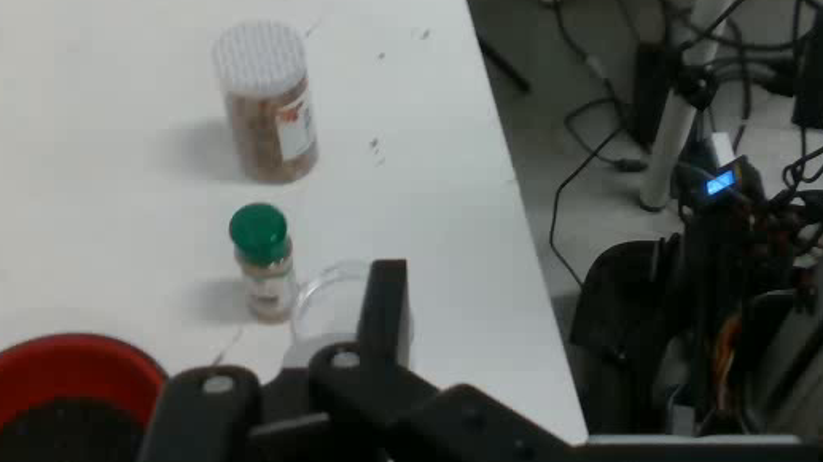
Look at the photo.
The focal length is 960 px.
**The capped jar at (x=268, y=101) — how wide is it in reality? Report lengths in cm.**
Approximately 6 cm.

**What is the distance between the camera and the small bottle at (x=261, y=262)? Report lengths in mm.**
Approximately 619 mm.

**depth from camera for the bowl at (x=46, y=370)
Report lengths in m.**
Approximately 0.62 m.

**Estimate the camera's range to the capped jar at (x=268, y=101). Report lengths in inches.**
Approximately 27 in.

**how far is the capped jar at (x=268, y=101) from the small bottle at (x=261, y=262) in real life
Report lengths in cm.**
Approximately 12 cm.

